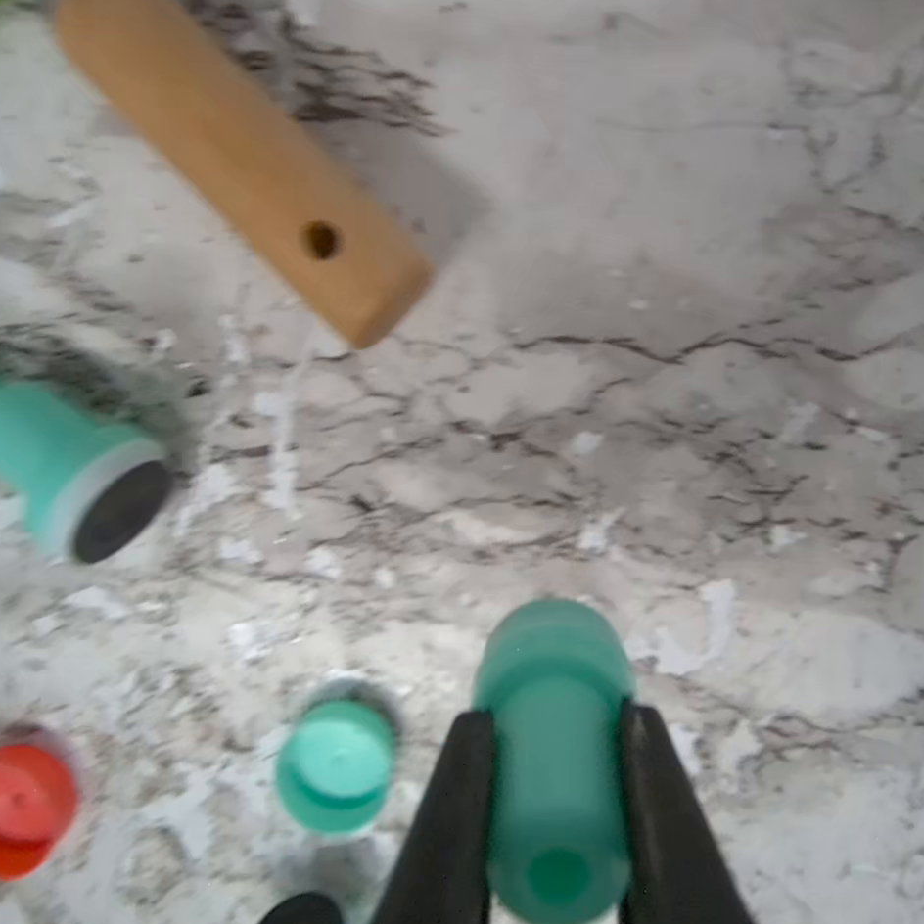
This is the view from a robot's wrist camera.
Q1. teleop here, will the teal cap located at 341,751 fit between the pads at 0.05 m open? Yes or no?
A1. yes

Q2. What distance is the red cap located at 8,808 from the camera at?
A2. 0.155 m

